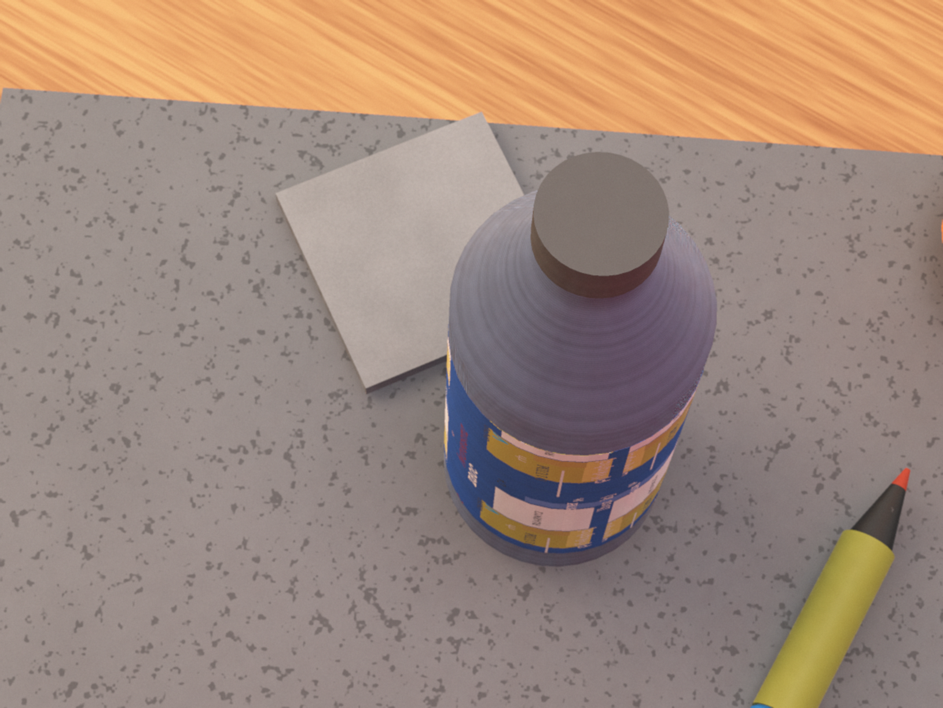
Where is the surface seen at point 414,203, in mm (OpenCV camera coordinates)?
(-18, -47, 644)

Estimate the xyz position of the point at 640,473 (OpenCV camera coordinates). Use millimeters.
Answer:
(44, 31, 542)

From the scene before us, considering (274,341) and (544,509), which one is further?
(274,341)

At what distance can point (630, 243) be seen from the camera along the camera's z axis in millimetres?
454

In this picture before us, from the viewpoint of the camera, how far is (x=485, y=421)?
517 mm

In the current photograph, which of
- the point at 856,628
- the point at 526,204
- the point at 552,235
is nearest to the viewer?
the point at 552,235

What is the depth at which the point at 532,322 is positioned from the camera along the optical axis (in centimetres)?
47.9

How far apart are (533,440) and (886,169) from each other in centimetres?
20.7

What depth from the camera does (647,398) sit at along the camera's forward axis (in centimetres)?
49.2

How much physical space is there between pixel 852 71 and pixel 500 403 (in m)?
0.234

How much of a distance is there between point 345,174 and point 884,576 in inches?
8.08

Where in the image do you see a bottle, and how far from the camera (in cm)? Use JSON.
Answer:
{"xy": [572, 361], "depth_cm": 48.1}

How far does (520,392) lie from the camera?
49.2 centimetres

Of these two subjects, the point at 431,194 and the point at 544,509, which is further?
the point at 431,194

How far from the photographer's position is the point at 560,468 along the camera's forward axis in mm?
521

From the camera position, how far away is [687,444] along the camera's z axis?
62.4 cm

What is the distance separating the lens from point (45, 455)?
0.618m

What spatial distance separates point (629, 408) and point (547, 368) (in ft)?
0.077
